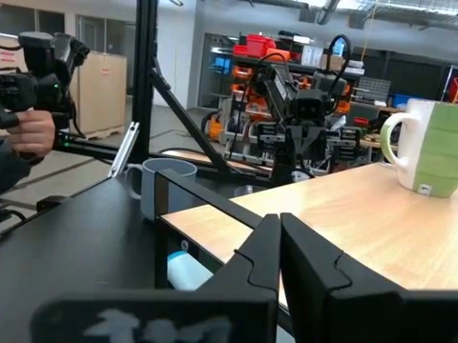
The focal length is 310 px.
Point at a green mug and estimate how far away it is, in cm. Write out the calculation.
Position in the image: (446, 148)
Endpoints: (428, 196), (440, 102)
Span in the image = sqrt((440 - 428)**2 + (196 - 102)**2) = 95 px
Actual span ~ 10.4 cm
Depth = focal length * actual span / span in the image = 310 * 10.4 / 95 = 33.9 cm
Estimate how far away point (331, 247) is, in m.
0.075
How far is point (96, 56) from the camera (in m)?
3.396
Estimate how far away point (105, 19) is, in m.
4.079
